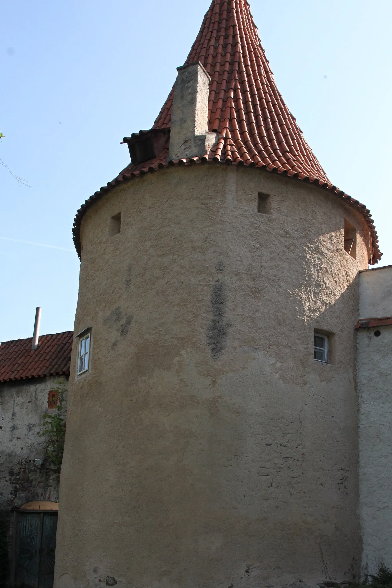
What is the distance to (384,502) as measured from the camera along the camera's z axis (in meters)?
11.6

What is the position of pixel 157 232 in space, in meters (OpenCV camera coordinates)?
(-0.64, -1.01, 11.91)

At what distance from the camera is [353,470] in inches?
465

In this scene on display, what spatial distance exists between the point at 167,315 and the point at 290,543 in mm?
3924

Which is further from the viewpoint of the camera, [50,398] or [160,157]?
[50,398]

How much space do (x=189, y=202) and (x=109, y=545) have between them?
5533 millimetres

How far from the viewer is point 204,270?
11.4 metres

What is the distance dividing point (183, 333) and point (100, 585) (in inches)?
157

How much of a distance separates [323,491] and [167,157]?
622 cm

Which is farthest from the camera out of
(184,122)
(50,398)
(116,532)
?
(50,398)

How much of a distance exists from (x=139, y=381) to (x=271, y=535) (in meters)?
3.05

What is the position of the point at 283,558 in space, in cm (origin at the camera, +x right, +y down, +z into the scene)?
(128, 387, 1036)

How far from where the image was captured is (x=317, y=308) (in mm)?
12012

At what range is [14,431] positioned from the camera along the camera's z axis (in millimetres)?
15929

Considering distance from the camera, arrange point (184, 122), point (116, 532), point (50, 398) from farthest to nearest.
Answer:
point (50, 398) > point (184, 122) > point (116, 532)

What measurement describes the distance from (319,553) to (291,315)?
3.70 m

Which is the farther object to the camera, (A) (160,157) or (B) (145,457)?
(A) (160,157)

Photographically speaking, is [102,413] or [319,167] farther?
[319,167]

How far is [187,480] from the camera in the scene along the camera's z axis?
10392 mm

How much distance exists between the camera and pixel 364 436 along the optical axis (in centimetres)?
1206

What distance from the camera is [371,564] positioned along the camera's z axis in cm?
1142

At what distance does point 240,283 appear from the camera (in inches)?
448

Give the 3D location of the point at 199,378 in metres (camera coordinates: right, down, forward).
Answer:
(0.06, 1.29, 10.87)
